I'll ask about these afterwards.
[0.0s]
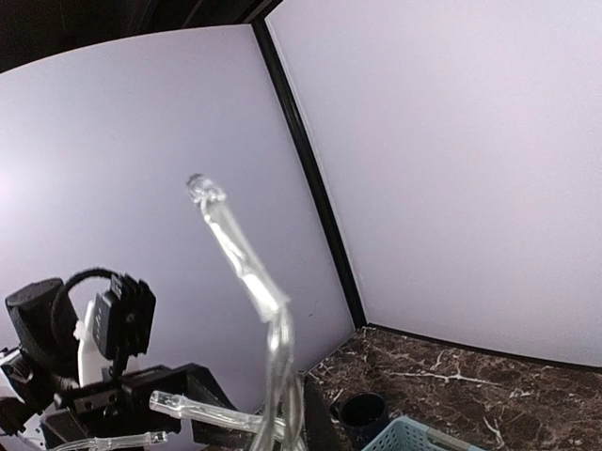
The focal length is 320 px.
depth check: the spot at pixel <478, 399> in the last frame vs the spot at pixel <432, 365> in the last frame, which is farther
That's the spot at pixel <432, 365> in the last frame.
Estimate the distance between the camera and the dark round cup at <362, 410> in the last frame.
Estimated at 21.5 inches.
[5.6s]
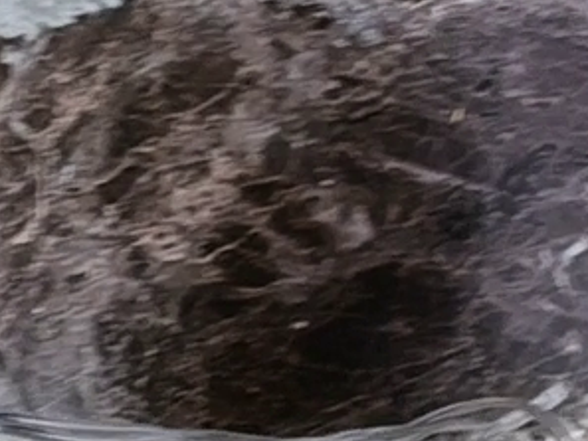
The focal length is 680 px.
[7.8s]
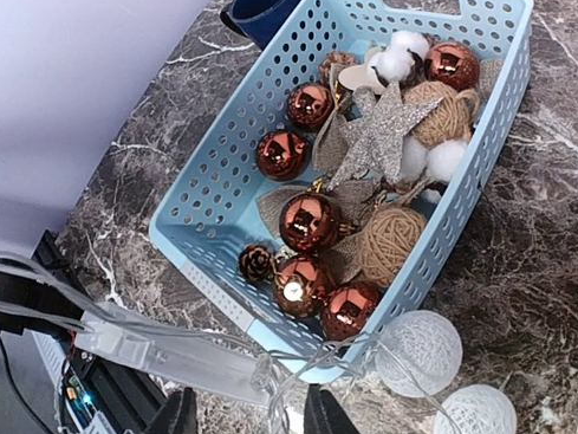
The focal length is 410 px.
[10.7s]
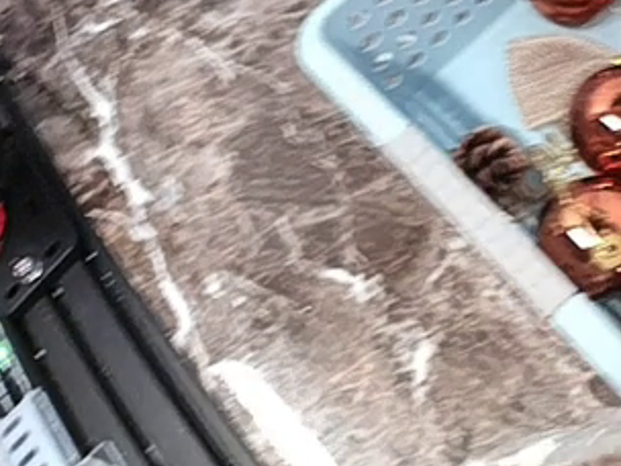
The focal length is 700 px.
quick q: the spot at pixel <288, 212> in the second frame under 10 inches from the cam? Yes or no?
Yes.
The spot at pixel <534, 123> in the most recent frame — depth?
Maybe 11.3 inches.
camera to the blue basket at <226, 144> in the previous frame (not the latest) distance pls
Looks like 13.6 inches.
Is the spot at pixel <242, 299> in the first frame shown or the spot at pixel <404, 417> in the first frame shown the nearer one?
The spot at pixel <404, 417> in the first frame shown is closer to the camera.
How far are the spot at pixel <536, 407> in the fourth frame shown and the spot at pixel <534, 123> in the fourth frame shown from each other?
Close to 4.7 inches.
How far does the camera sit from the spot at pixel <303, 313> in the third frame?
11.1 inches from the camera.
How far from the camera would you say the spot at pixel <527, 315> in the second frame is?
The spot at pixel <527, 315> in the second frame sits about 6.8 inches away.
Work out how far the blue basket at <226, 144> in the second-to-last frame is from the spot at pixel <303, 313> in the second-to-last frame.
~6.3 inches
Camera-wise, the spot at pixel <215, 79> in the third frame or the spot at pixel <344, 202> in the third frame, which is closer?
the spot at pixel <344, 202> in the third frame
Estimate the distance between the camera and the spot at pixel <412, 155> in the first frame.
I'd estimate 24.8 inches.
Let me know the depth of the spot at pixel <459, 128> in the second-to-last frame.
10.4 inches, roughly.
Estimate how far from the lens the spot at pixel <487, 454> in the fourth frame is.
The camera is 10.5 inches from the spot at pixel <487, 454> in the fourth frame.
